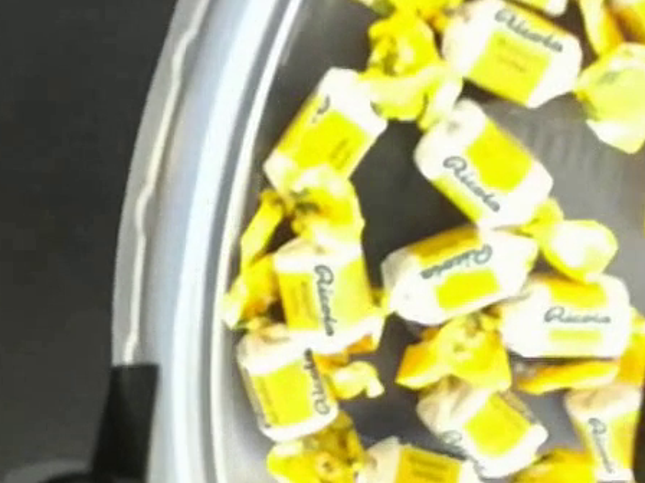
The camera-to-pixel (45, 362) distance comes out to 21 centimeters.
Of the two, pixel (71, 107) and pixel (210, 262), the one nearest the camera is pixel (210, 262).
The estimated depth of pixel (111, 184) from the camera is 20 centimeters.
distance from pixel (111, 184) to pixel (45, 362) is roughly 4 centimeters
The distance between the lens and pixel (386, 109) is 20 centimeters.
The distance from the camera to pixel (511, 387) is 22 centimeters.
